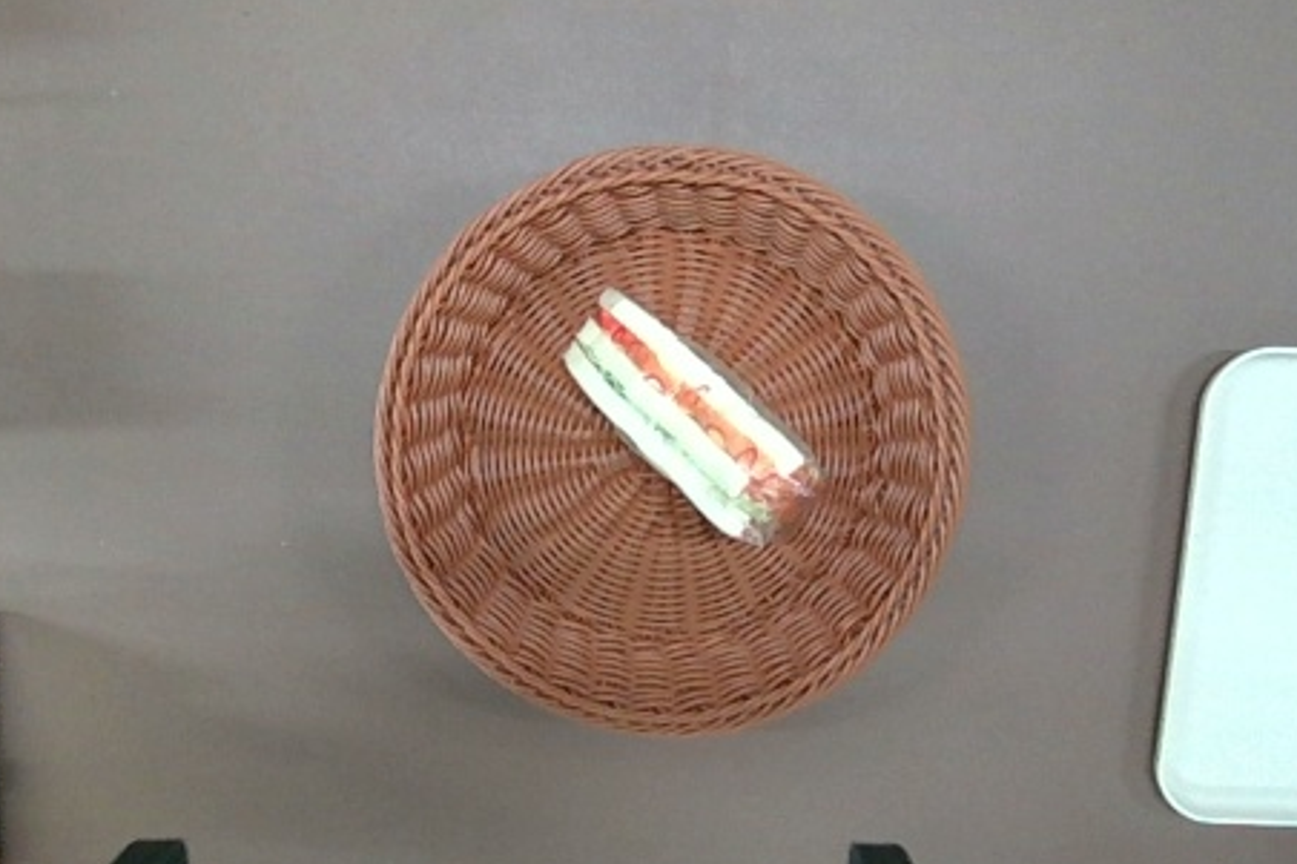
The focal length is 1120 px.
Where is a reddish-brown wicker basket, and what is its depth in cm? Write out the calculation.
Pixel: (446, 371)
Edge pixels: (377, 440), (968, 440)
Span in pixels = 968 - 377 = 591 px
Actual span ≈ 29.0 cm
Depth = focal length * actual span / span in pixels = 1120 * 29.0 / 591 = 55.0 cm
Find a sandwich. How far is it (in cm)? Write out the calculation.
Pixel: (684, 417)
Edge pixels: (647, 458), (721, 378)
Span in pixels = sqrt((721 - 647)^2 + (458 - 378)^2) = 109 px
Actual span ≈ 4.9 cm
Depth = focal length * actual span / span in pixels = 1120 * 4.9 / 109 = 50.3 cm
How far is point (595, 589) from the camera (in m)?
0.61
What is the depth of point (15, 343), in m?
0.61
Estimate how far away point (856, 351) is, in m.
0.58
